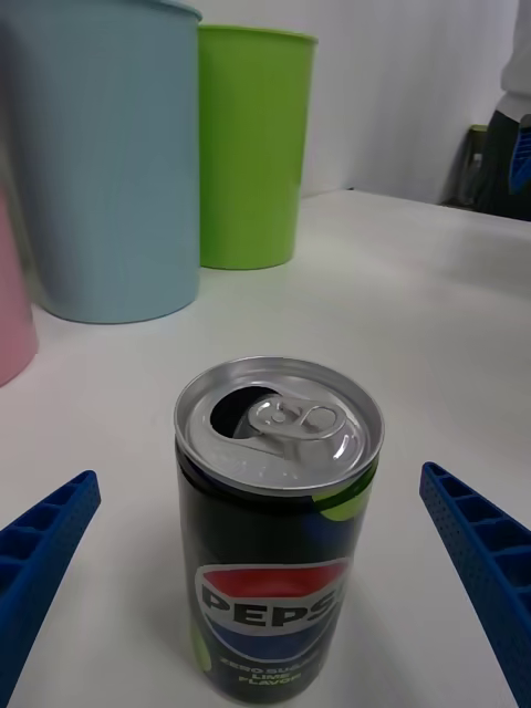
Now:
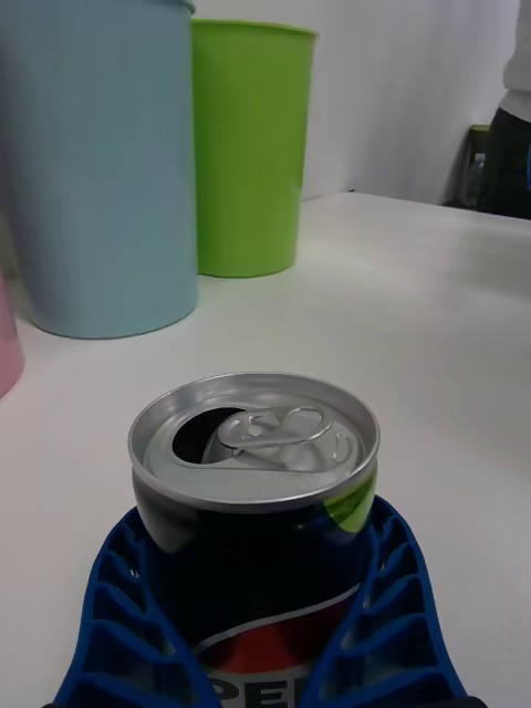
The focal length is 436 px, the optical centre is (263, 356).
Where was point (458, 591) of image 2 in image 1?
[426, 543]
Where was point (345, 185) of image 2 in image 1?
[345, 183]
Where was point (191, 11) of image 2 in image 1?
[198, 19]
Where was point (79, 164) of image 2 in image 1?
[92, 161]
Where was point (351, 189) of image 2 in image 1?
[350, 187]
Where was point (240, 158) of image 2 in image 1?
[242, 157]
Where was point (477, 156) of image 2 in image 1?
[475, 156]
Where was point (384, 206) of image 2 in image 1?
[381, 204]
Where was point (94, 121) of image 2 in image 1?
[108, 121]
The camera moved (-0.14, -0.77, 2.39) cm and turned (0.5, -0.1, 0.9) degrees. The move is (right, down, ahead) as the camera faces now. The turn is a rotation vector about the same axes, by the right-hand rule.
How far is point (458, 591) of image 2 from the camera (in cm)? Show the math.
Match in image 1: (426, 543)
Lens distortion: small
Without the rotation = (426, 543) rotated by (-0.5, 0.1, -0.9) degrees = (430, 545)
Disparity in y = 545 - 591 = -46 px
Pixels from centre = 545 - 356 = 189 px
Depth = (focal length * move down - pixels from centre * move ahead) / disparity = (436 * (-0.77) - 189 * 2.39) / (-46) = (-335.72 - 451.71) / (-46) = -787.43 / (-46) = 17.1 cm
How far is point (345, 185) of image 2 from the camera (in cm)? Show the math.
Match in image 1: (345, 183)
Lens distortion: small
Without the rotation = (345, 183) rotated by (-0.5, 0.1, -0.9) degrees = (343, 186)
Disparity in x = 343 - 345 = -2 px, too small to triangulate
Estimated depth ~ 90.9 cm
